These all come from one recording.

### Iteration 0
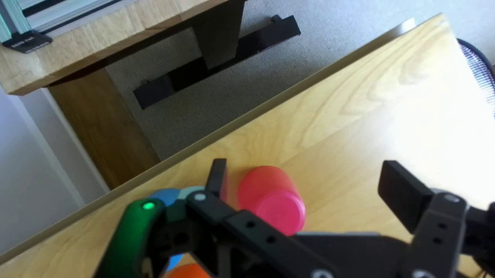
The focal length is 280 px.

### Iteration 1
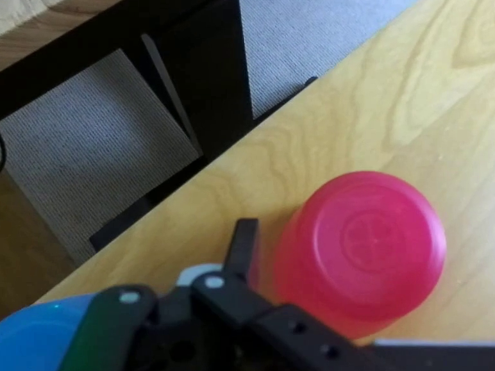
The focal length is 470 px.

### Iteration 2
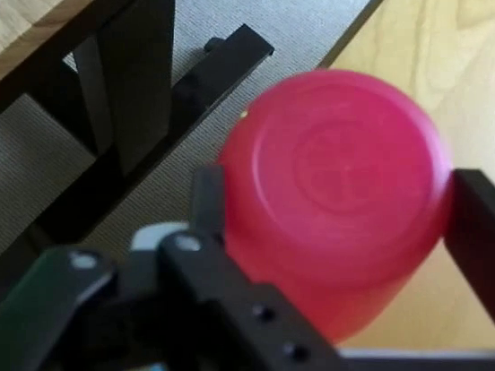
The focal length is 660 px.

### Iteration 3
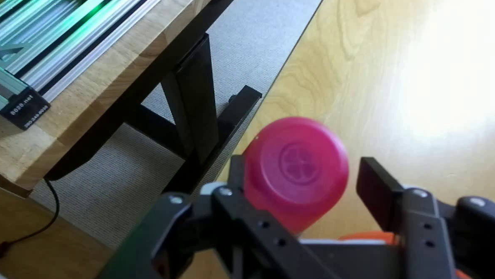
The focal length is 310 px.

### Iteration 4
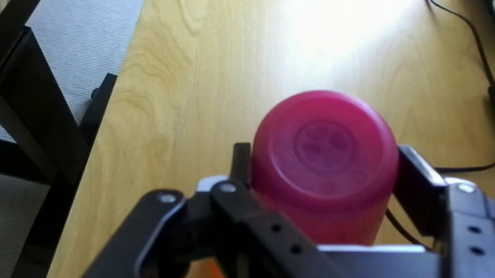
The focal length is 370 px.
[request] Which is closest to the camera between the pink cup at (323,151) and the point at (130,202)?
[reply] The pink cup at (323,151).
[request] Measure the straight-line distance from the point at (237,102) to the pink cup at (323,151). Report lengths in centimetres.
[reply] About 22 centimeters.
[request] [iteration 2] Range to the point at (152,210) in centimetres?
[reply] About 113 centimeters.
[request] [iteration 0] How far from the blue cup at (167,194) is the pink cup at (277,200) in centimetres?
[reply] About 14 centimeters.
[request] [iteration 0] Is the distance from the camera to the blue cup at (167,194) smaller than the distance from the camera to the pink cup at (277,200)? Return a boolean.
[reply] False
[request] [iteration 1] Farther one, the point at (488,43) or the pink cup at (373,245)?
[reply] The point at (488,43).
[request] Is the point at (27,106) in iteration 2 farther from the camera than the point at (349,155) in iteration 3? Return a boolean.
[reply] True
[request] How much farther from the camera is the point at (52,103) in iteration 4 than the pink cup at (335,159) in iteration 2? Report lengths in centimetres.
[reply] 50 centimeters.
